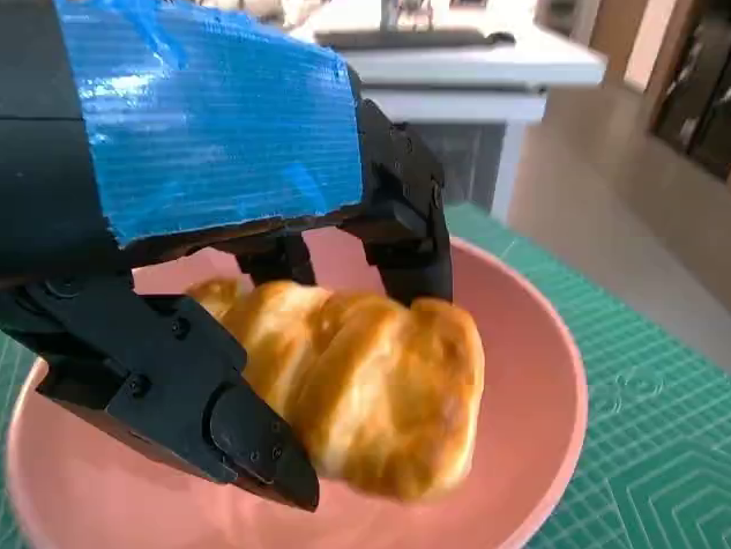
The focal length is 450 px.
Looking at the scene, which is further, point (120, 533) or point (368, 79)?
point (368, 79)

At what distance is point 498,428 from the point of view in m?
0.193

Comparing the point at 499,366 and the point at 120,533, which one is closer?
the point at 120,533

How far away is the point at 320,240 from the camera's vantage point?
0.909 feet

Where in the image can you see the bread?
(366,391)

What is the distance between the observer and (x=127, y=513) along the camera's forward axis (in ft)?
0.536

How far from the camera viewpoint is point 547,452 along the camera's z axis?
0.512ft

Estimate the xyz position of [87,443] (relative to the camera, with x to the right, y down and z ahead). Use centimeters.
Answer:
(-10.7, 6.5, 17.2)

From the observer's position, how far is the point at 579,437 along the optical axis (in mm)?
149

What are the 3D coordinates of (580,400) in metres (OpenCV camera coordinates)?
(0.077, 0.045, 0.162)

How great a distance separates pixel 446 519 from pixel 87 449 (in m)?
0.139

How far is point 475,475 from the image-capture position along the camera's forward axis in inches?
7.08

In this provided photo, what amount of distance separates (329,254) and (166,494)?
151 millimetres

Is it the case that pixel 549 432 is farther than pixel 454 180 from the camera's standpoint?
No

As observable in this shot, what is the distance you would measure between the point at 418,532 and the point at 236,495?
86 mm

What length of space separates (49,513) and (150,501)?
5.0cm

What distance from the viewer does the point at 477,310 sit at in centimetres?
23.3

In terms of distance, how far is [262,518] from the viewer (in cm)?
19.8
